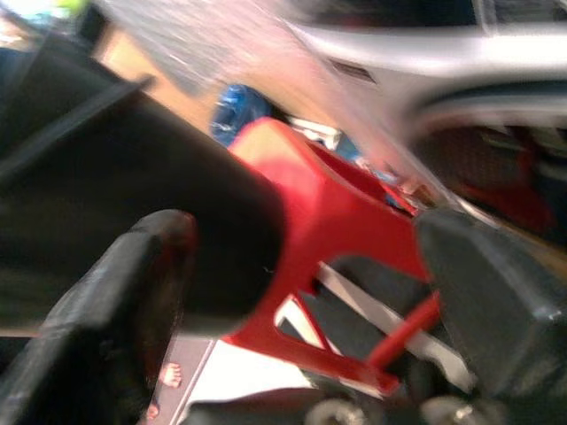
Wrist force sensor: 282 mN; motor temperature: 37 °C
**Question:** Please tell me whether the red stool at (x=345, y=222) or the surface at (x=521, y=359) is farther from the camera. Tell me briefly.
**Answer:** It's the red stool at (x=345, y=222).

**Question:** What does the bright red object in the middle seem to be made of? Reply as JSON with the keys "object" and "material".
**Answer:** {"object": "bright red object", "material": "plastic"}

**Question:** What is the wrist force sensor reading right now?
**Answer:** The wrist force sensor reads 282 mN.

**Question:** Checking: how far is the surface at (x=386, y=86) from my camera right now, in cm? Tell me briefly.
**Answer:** That's 27.3 cm.

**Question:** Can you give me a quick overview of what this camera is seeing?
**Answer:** This is a blurry, tilted view of a cluttered indoor space, with a bright red object with openings and bars in the middle. A big dark, rounded shape sits to its left, and something blue and some whitish shapes are visible further back. Dark gripper fingers frame the lower part of the view.

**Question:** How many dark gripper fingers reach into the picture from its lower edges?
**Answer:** Two fingers

